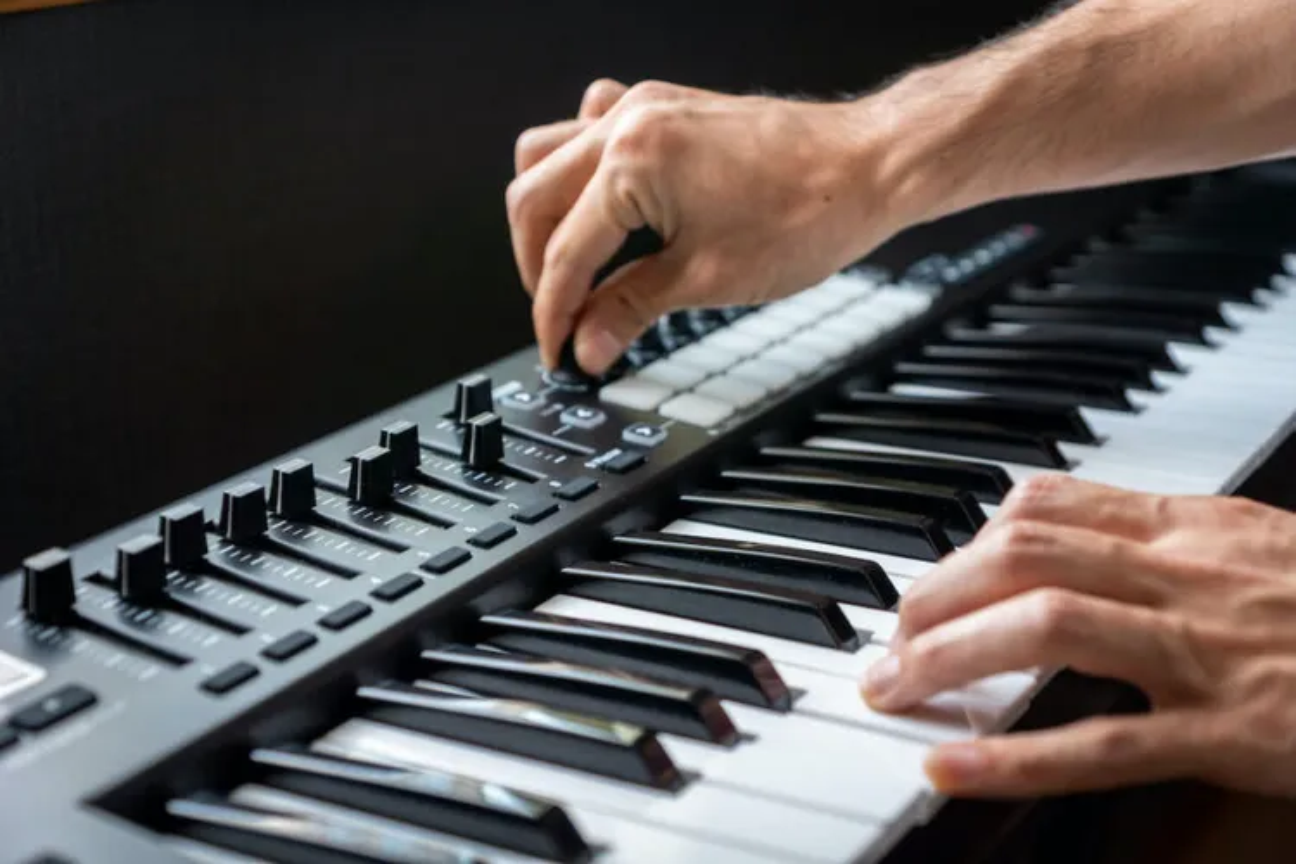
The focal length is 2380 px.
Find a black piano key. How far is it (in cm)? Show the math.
Position in the image: (527, 731)
Endpoints: (358, 693), (683, 776)
Apparent size = sqrt((683 - 358)^2 + (776 - 693)^2) = 335 px
Actual size ≈ 7.5 cm
Distance from the camera = focal length * actual size / apparent size = 2380 * 7.5 / 335 = 53.3 cm
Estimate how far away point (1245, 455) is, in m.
0.701
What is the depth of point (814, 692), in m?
0.557
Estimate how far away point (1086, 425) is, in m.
0.724
